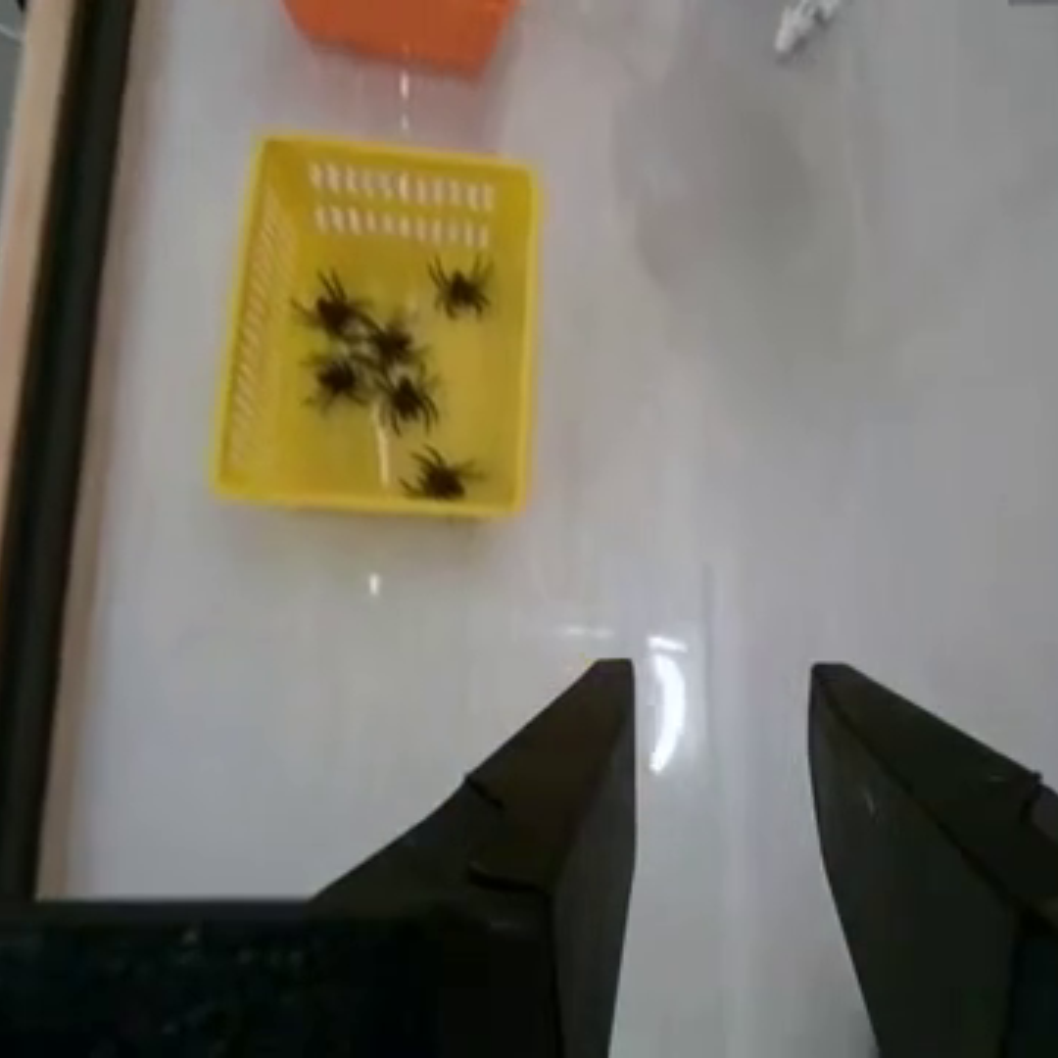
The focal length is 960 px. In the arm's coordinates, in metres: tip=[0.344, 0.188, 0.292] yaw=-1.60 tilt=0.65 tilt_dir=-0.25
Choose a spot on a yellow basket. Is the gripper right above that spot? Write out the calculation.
Yellow basket: pixel (380, 216)
Where the gripper would land: (554, 783)
Error right in the picture ≈ -0.082 m
Error up in the picture ≈ 0.236 m
Picture right, in the arm's axes = (cos(yaw), sin(yaw)) = (cos(-1.60), sin(-1.60)) = (-0.029, -1.000)
Picture up, in the arm's axes = (-sin(yaw), cos(yaw)) = (1.000, -0.029)
Move = error right × picture right + error up × picture up = -0.082 × (-0.029, -1.000) + 0.236 × (1.000, -0.029) = (0.238, 0.075) m
Target = tip + move = (0.344, 0.188) + (0.238, 0.075) = (0.582, 0.263) m
Length of the move = √(0.238² + 0.075²) = 0.250 m
Lined up (within 0.02 m)? 0.250 ≥ 0.02, so no
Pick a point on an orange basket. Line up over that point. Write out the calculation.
Orange basket: pixel (433, 45)
Where the gripper would land: (554, 783)
Error right in the picture ≈ -0.066 m
Error up in the picture ≈ 0.329 m
Picture right, in the arm's axes = (cos(yaw), sin(yaw)) = (cos(-1.60), sin(-1.60)) = (-0.029, -1.000)
Picture up, in the arm's axes = (-sin(yaw), cos(yaw)) = (1.000, -0.029)
Move = error right × picture right + error up × picture up = -0.066 × (-0.029, -1.000) + 0.329 × (1.000, -0.029) = (0.331, 0.056) m
Target = tip + move = (0.344, 0.188) + (0.331, 0.056) = (0.675, 0.244) m
Length of the move = √(0.331² + 0.056²) = 0.336 m
Lined up already (within 0.02 m)? 0.336 ≥ 0.02, so no
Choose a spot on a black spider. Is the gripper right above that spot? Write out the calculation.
Black spider: pixel (459, 283)
Where the gripper would land: (554, 783)
Error right in the picture ≈ -0.048 m
Error up in the picture ≈ 0.216 m
Picture right, in the arm's axes = (cos(yaw), sin(yaw)) = (cos(-1.60), sin(-1.60)) = (-0.029, -1.000)
Picture up, in the arm's axes = (-sin(yaw), cos(yaw)) = (1.000, -0.029)
Move = error right × picture right + error up × picture up = -0.048 × (-0.029, -1.000) + 0.216 × (1.000, -0.029) = (0.217, 0.042) m
Target = tip + move = (0.344, 0.188) + (0.217, 0.042) = (0.561, 0.230) m
Length of the move = √(0.217² + 0.042²) = 0.221 m
Lined up (within 0.02 m)? 0.221 ≥ 0.02, so no
